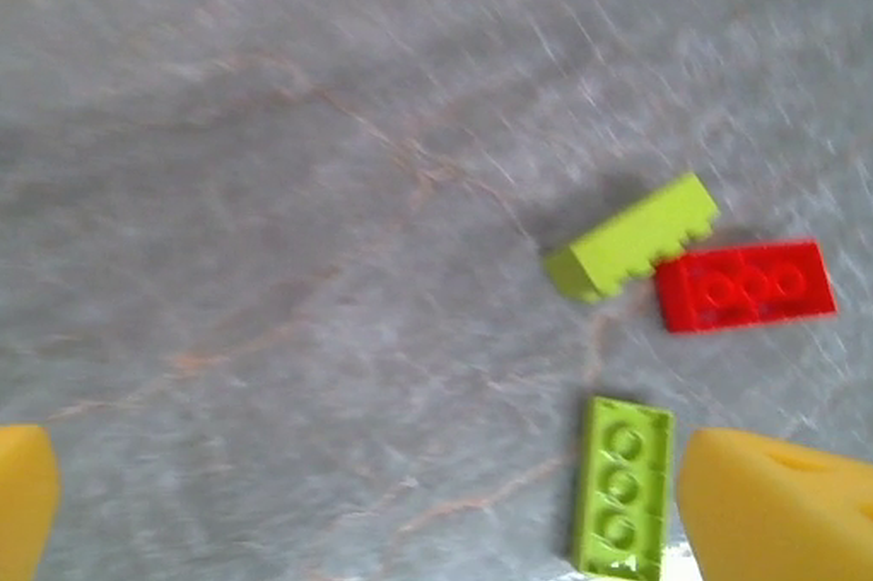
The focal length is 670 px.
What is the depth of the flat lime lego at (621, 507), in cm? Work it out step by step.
Real size ≈ 6.5 cm
Endpoints: (615, 578), (631, 401)
Size in the image = √((631 − 615)² + (578 − 401)²) = 178 px
Distance = focal length × real size / size in the image = 670 × 6.5 / 178 = 24.5 cm
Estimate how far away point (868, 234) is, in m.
0.307
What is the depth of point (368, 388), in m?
0.264
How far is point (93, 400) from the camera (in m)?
0.251
